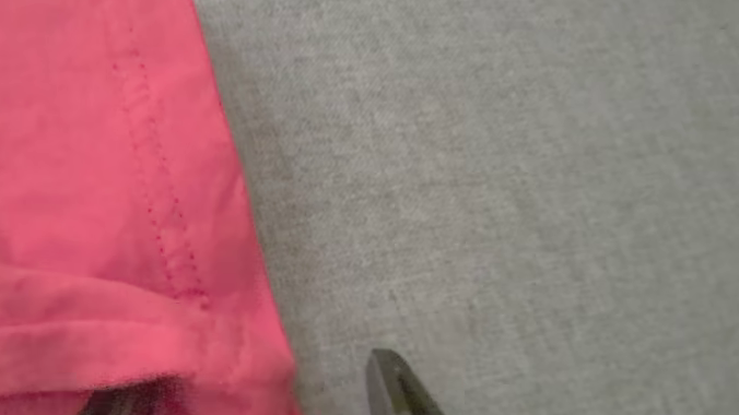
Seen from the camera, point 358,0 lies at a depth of 14.5 cm.
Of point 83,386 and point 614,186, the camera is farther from point 614,186.
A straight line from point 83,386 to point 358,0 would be 11.2 cm long.
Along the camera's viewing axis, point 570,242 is 12.6 cm out.
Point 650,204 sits 13.6 cm from the camera.
